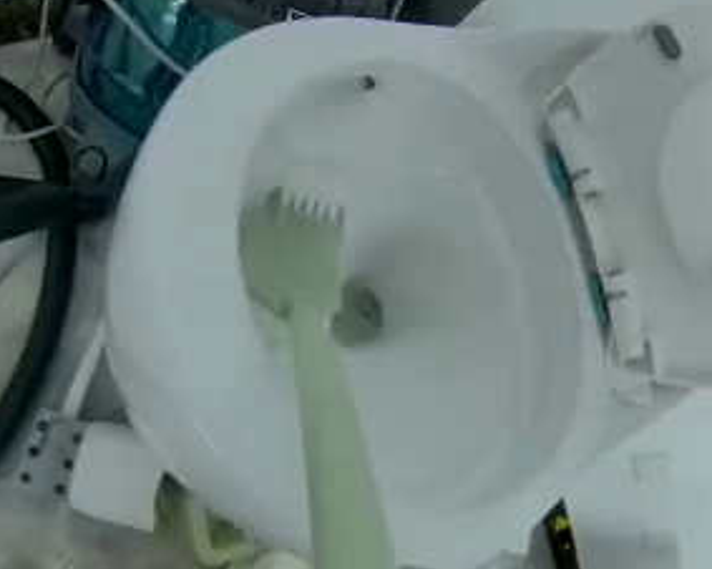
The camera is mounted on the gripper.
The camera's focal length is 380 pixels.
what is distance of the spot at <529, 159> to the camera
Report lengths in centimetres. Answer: ~36.4 centimetres
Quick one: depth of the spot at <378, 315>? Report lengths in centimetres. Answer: ~49.3 centimetres
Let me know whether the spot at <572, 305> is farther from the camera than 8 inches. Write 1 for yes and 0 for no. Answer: 1
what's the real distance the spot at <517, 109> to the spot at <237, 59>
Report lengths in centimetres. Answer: ~30.1 centimetres
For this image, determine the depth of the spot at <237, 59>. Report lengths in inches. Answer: ~6.9 inches
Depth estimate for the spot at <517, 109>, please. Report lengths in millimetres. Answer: ~374 millimetres
